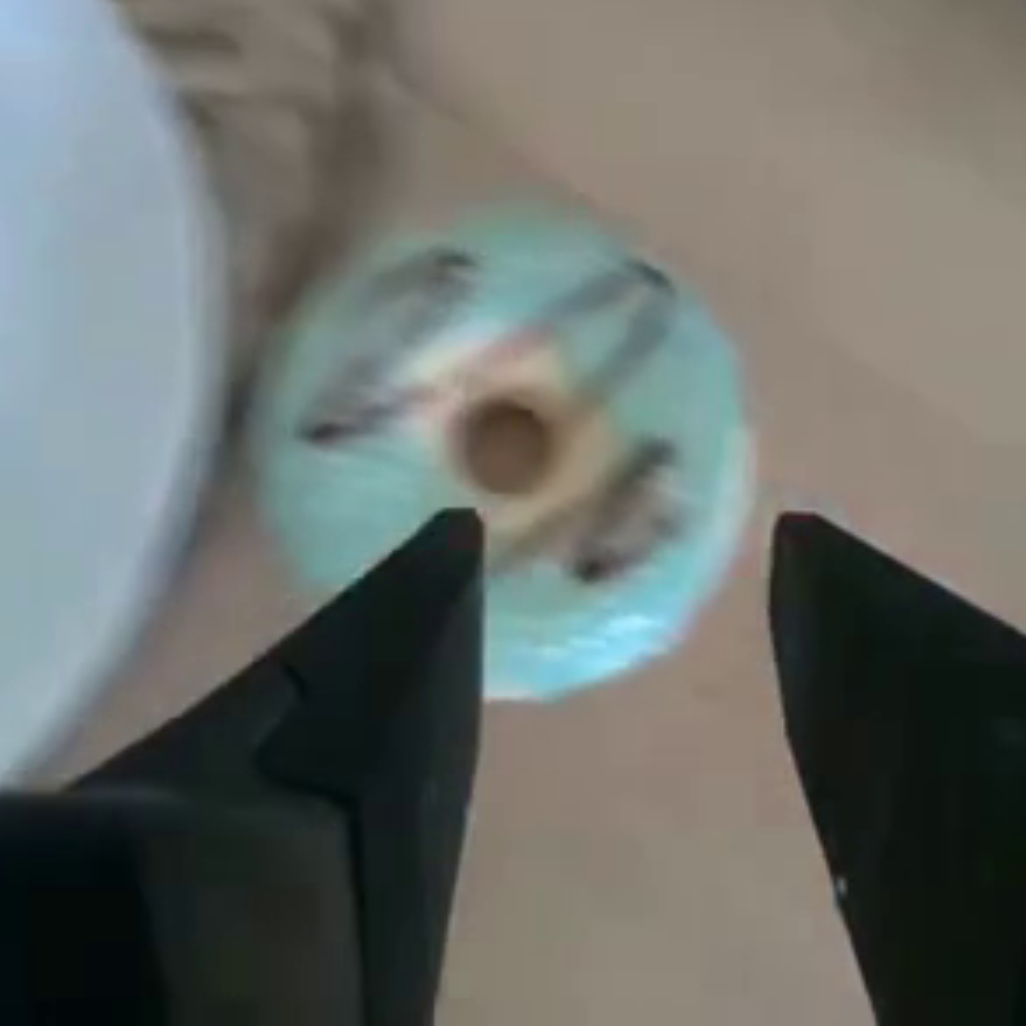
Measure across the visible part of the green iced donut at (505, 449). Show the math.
Actual size ≈ 8.1 cm
Edge pixels: (300, 315), (724, 569)
Apparent size = sqrt((724 - 300)^2 + (569 - 315)^2) = 494 px
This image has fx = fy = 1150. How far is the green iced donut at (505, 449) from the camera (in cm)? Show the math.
Distance = focal length * actual size / apparent size = 1150 * 8.1 / 494 = 18.9 cm
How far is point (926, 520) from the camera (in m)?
0.214
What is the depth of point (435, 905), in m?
0.080
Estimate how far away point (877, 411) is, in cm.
21.8
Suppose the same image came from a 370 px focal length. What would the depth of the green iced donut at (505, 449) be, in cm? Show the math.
Distance = focal length * actual size / apparent size = 370 * 8.1 / 494 = 6.1 cm
